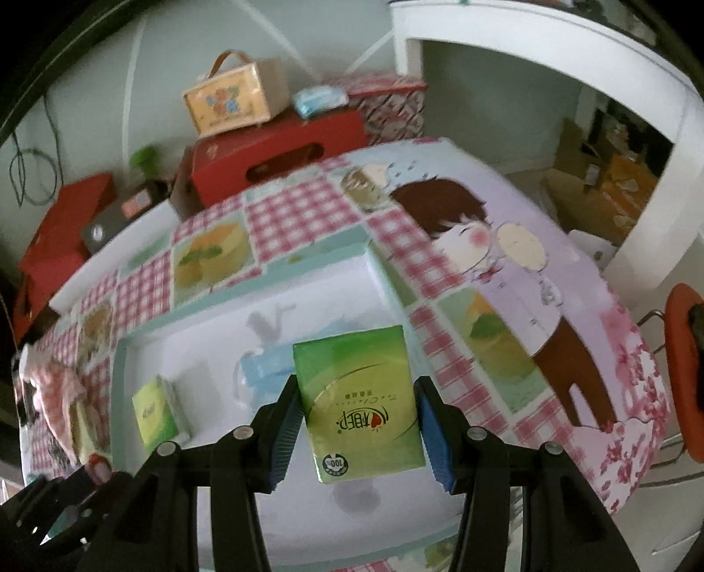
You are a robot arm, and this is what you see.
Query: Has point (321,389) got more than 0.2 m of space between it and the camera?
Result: no
